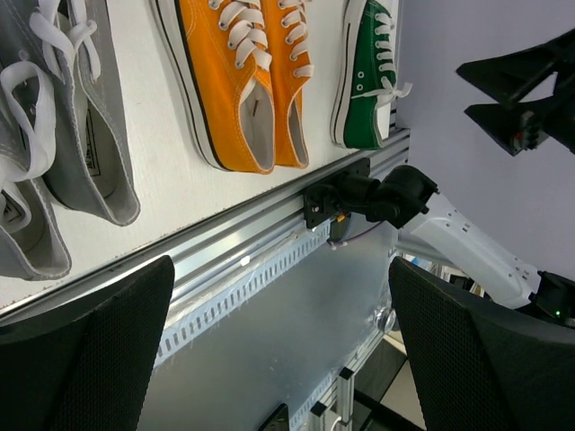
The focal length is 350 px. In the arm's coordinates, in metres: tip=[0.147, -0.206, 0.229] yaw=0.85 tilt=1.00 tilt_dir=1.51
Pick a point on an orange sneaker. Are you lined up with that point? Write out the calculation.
Orange sneaker: pixel (214, 38)
Going straight down, the gripper lands at: (68, 183)
Offset right in the picture: about 0.116 m
Offset up in the picture: about 0.112 m
Picture right, in the arm's axes = (cos(yaw), sin(yaw)) = (cos(0.85), sin(0.85)) = (0.660, 0.751)
Picture up, in the arm's axes = (-sin(yaw), cos(yaw)) = (-0.751, 0.660)
Move = offset right * picture right + offset up * picture up = 0.116 * (0.660, 0.751) + 0.112 * (-0.751, 0.660) = (-0.008, 0.161) m
Target = tip + move = (0.147, -0.206) + (-0.008, 0.161) = (0.139, -0.045) m
Distance to move = sqrt((-0.008)^2 + 0.161^2) = 0.161 m
Lined up (within 0.02 m)? 0.161 >= 0.02, so no
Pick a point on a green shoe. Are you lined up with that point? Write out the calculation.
Green shoe: pixel (368, 76)
Going straight down, the gripper lands at: (68, 183)
Offset right in the picture: about 0.401 m
Offset up in the picture: about 0.091 m
Picture right, in the arm's axes = (cos(yaw), sin(yaw)) = (cos(0.85), sin(0.85)) = (0.660, 0.751)
Picture up, in the arm's axes = (-sin(yaw), cos(yaw)) = (-0.751, 0.660)
Move = offset right * picture right + offset up * picture up = 0.401 * (0.660, 0.751) + 0.091 * (-0.751, 0.660) = (0.196, 0.361) m
Target = tip + move = (0.147, -0.206) + (0.196, 0.361) = (0.343, 0.155) m
Distance to move = sqrt(0.196^2 + 0.361^2) = 0.411 m
Lined up (within 0.02 m)? 0.411 >= 0.02, so no
